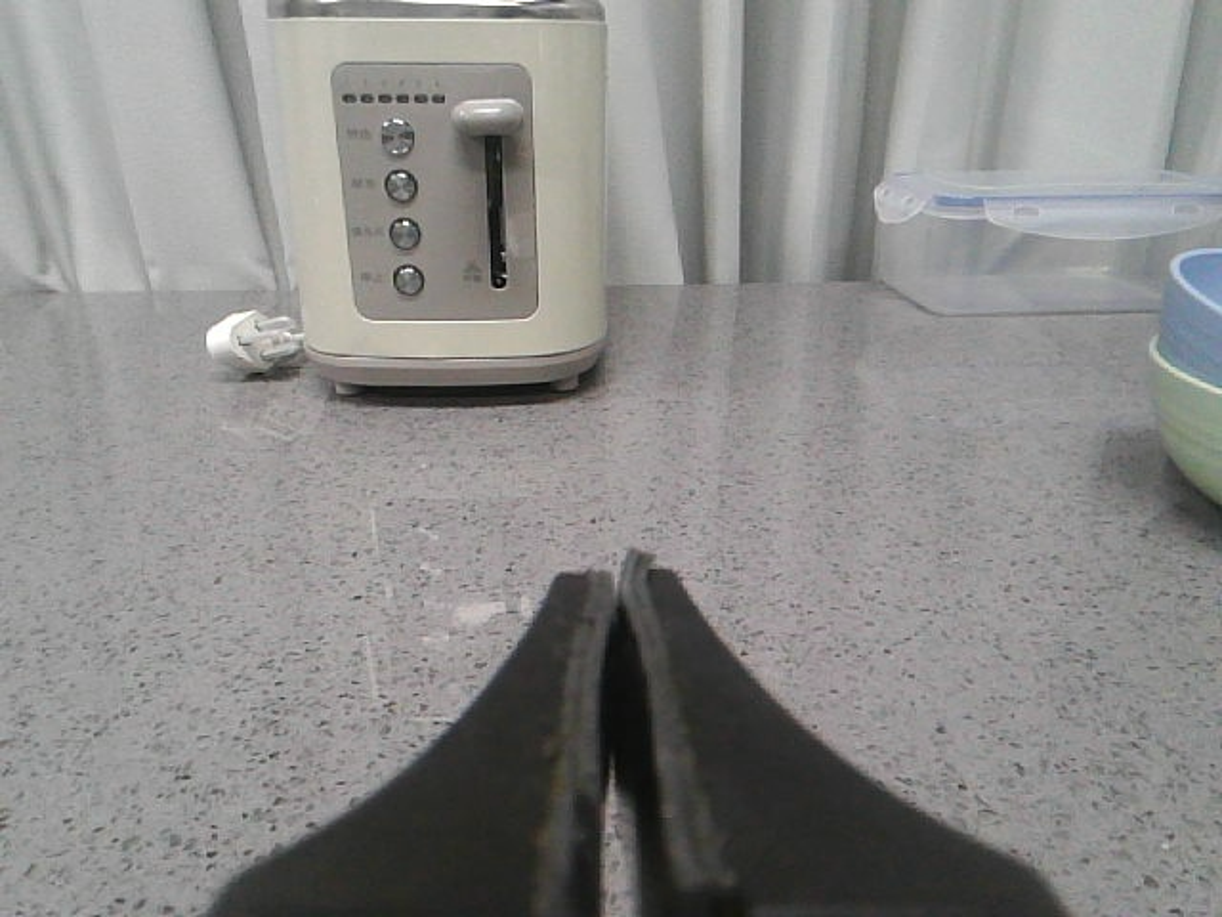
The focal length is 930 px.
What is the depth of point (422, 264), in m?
0.42
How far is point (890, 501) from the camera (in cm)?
35.8
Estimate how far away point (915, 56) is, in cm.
67.0
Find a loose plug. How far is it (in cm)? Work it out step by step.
Location: (249, 339)
Opposite edges: (253, 310), (253, 375)
Apparent size = 375 − 310 = 65 px
Real size ≈ 3.4 cm
Depth = focal length × real size ÷ apparent size = 930 × 3.4 ÷ 65 = 48.6 cm
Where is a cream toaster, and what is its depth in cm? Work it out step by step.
Location: (442, 190)
Opposite edges: (289, 197), (604, 197)
Apparent size = 604 − 289 = 315 px
Real size ≈ 14.1 cm
Depth = focal length × real size ÷ apparent size = 930 × 14.1 ÷ 315 = 41.6 cm
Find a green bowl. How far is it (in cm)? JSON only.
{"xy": [1190, 411], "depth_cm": 32.0}
